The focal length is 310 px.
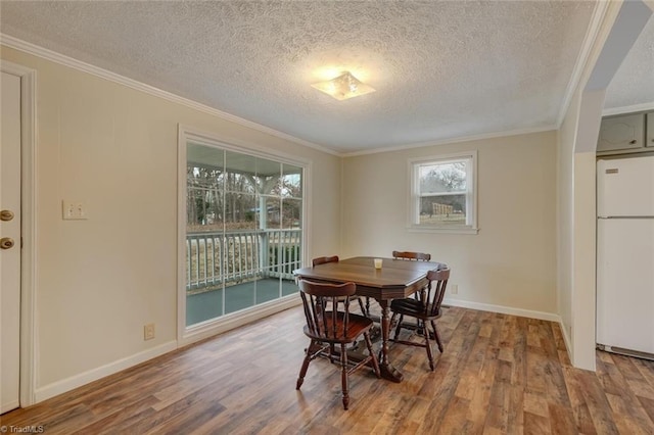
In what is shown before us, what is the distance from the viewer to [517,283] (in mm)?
3785

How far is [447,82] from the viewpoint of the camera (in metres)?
2.48

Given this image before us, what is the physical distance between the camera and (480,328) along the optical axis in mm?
3359

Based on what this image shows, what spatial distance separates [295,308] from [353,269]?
1.60 m

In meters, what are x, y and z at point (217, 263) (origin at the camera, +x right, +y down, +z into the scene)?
(-1.16, 0.49, 3.29)

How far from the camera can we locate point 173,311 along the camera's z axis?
2.80 m

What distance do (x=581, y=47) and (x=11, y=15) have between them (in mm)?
3310

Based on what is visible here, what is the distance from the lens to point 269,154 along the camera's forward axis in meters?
3.85

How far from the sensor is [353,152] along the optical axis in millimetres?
5047

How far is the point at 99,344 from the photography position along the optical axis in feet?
7.57

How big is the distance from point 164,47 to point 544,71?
8.72 feet

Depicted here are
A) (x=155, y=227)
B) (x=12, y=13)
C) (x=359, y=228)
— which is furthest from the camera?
(x=359, y=228)

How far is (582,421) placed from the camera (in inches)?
72.6

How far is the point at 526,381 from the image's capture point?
2279mm

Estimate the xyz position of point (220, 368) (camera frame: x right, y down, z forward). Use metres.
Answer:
(-0.85, 1.20, 2.48)

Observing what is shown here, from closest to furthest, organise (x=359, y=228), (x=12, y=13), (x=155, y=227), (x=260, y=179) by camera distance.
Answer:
(x=12, y=13)
(x=155, y=227)
(x=260, y=179)
(x=359, y=228)

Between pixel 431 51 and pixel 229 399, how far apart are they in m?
2.63

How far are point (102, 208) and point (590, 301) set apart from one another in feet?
12.5

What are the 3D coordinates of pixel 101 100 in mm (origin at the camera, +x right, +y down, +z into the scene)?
(-1680, -872, 2326)

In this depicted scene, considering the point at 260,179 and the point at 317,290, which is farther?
the point at 260,179

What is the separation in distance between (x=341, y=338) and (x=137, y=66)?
7.86ft

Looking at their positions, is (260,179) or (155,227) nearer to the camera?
(155,227)
